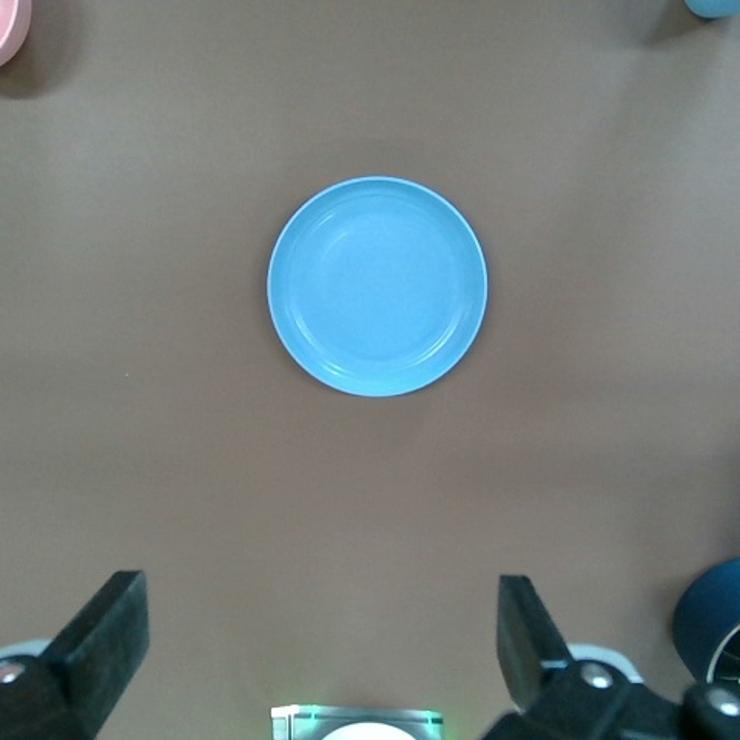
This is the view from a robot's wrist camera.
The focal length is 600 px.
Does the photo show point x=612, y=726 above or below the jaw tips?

Below.

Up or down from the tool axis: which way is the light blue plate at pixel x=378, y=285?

Up.

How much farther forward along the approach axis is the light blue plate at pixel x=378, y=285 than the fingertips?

409 mm.

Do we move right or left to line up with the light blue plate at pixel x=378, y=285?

Right.

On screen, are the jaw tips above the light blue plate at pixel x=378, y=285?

No.

